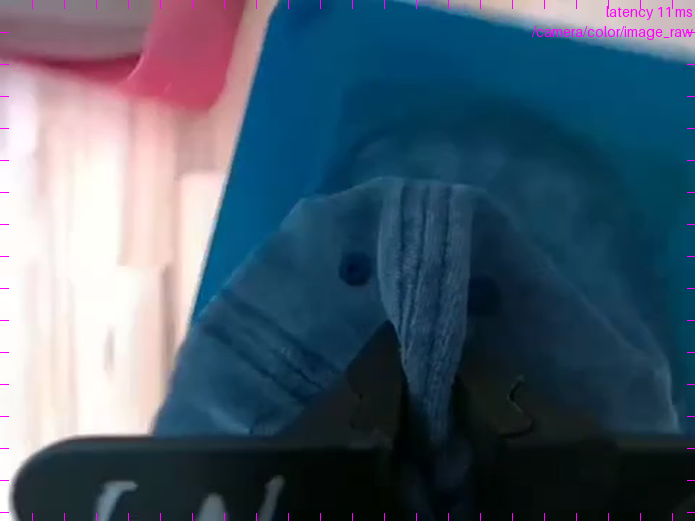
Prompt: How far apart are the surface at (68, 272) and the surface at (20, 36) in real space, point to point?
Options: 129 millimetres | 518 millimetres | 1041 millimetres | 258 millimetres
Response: 129 millimetres

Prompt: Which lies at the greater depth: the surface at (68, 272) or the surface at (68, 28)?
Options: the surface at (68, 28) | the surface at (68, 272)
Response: the surface at (68, 272)

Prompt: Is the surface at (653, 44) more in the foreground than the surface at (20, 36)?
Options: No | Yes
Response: Yes

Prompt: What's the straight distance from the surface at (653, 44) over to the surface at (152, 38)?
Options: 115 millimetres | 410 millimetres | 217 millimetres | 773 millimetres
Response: 217 millimetres

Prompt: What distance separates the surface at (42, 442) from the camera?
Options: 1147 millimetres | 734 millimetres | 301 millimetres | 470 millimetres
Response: 301 millimetres

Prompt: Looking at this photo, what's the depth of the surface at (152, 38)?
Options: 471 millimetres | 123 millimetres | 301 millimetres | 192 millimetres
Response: 192 millimetres

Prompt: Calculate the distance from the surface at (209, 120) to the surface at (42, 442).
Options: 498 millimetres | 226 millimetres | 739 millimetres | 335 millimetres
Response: 226 millimetres

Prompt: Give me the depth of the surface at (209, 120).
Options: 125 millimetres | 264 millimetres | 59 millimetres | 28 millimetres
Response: 264 millimetres

